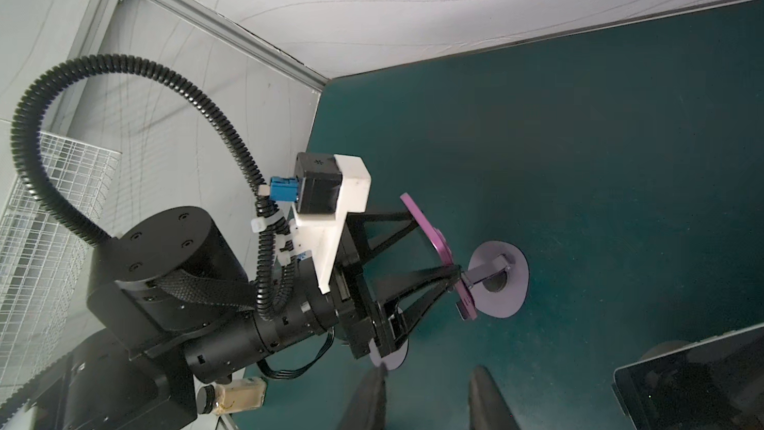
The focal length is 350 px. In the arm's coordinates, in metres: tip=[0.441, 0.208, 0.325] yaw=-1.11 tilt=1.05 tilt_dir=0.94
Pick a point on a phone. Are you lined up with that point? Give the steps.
Phone: at (754, 423)
Where the gripper would land if lowered straight down: (621, 370)
Offset right in the image ≈ 0.068 m
Offset up in the image ≈ -0.021 m
Image right, in the arm's axes = (cos(yaw), sin(yaw)) = (cos(-1.11), sin(-1.11)) = (0.445, -0.896)
Image up, in the arm's axes = (-sin(yaw), cos(yaw)) = (0.896, 0.445)
Move = offset right · image right + offset up · image up = 0.068 · (0.445, -0.896) + (-0.021) · (0.896, 0.445) = (0.011, -0.070) m
New position = tip + move = (0.441, 0.208) + (0.011, -0.070) = (0.452, 0.138) m
Length of the move = √(0.011² + (-0.070)²) = 0.071 m
Lined up (within 0.02 m)? 0.071 ≥ 0.02, so no
